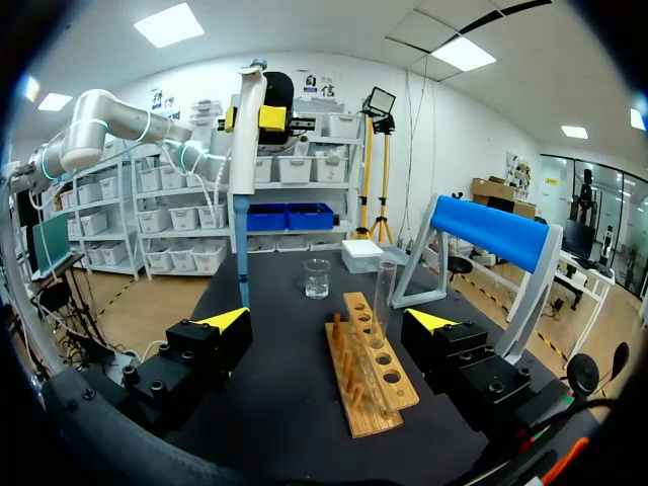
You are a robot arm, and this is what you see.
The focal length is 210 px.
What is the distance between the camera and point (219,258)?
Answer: approximately 187.7 centimetres
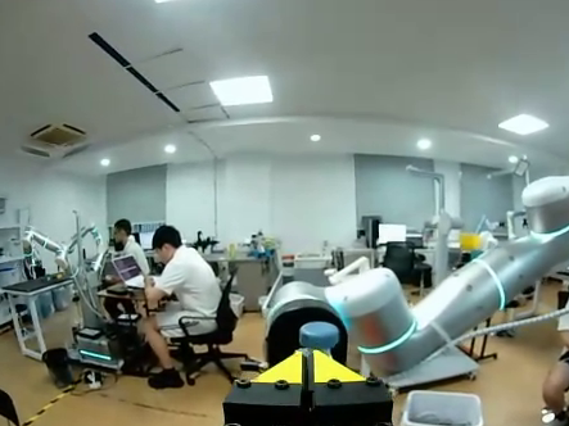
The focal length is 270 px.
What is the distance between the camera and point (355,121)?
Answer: approximately 342.2 centimetres
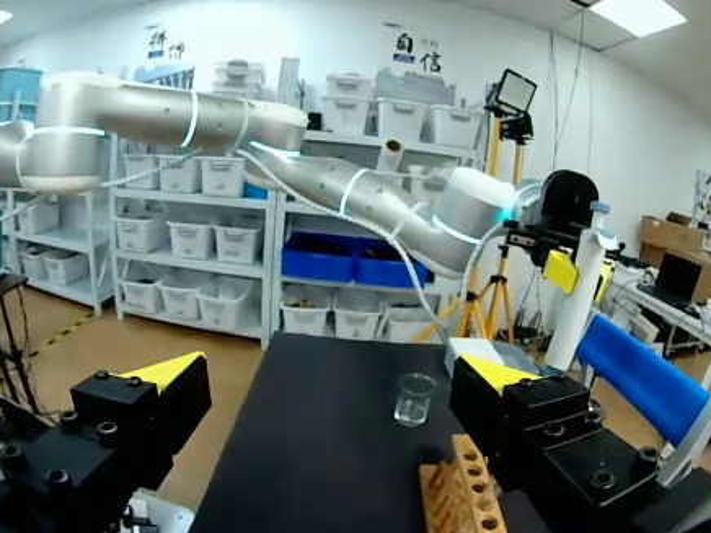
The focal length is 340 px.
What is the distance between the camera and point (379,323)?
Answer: approximately 222.1 centimetres
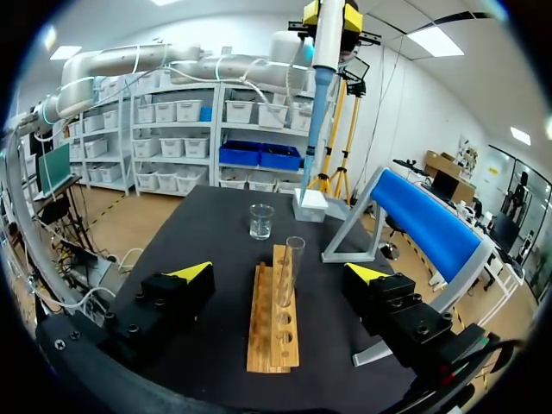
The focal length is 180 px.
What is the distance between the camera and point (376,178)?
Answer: approximately 35.0 centimetres
